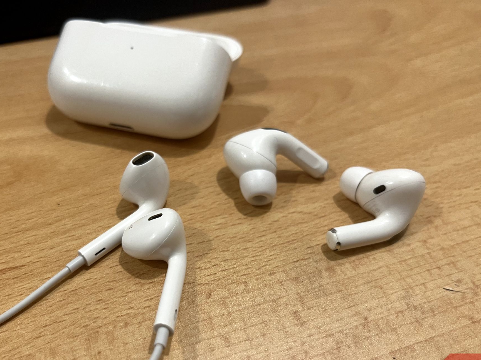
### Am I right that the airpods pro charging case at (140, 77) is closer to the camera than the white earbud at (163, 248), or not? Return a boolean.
False

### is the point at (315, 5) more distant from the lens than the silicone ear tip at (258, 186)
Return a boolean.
True

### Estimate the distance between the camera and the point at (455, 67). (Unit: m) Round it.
0.24

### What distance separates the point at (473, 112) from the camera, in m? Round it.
0.22

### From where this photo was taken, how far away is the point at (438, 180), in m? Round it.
0.20

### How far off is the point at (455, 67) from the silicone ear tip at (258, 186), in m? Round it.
0.11

